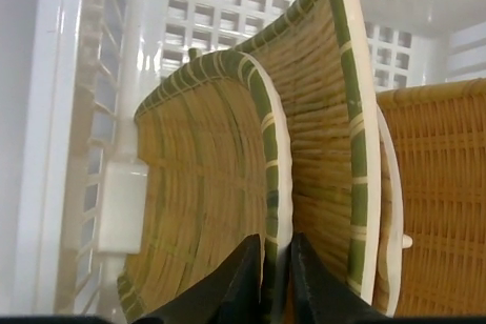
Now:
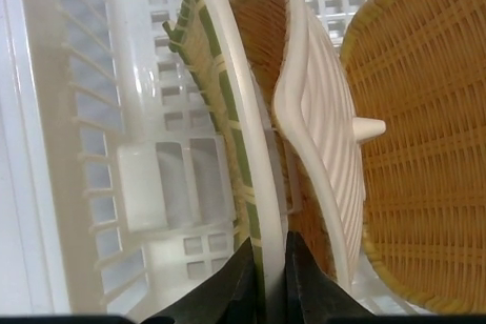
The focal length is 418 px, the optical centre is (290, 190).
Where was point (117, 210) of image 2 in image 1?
[95, 229]
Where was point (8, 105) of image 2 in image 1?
[36, 119]
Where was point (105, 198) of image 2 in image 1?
[90, 217]
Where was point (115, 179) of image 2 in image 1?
[100, 194]
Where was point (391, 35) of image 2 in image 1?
[398, 129]
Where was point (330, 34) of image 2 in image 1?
hidden
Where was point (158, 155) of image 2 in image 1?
[147, 176]
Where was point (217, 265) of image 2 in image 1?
[169, 289]
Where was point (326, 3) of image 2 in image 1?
hidden
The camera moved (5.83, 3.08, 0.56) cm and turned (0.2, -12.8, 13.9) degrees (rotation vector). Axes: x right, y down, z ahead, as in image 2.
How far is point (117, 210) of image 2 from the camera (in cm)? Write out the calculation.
In image 1: (95, 229)
Lens distortion: small
Corrected for the turn = (95, 229) rotated by (-0.2, 12.8, -13.9) degrees = (212, 259)
Disparity in x = 212 − 117 = 95 px
Pixels from centre = 212 − 290 = -78 px
Depth = (focal length × move right − pixels from centre × move ahead) / disparity = (418 × 5.83 − (-78) × 0.56) / 95 = (2436.94 − (-43.68)) / 95 = 2480.62 / 95 = 26.1 cm
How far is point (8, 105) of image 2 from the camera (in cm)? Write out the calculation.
In image 1: (36, 119)
Lens distortion: small
Corrected for the turn = (36, 119) rotated by (-0.2, 12.8, -13.9) degrees = (142, 174)
Disparity in x = 142 − 8 = 134 px
Pixels from centre = 142 − 290 = -148 px
Depth = (focal length × move right − pixels from centre × move ahead) / disparity = (418 × 5.83 − (-148) × 0.56) / 134 = (2436.94 − (-82.88)) / 134 = 2519.82 / 134 = 18.8 cm
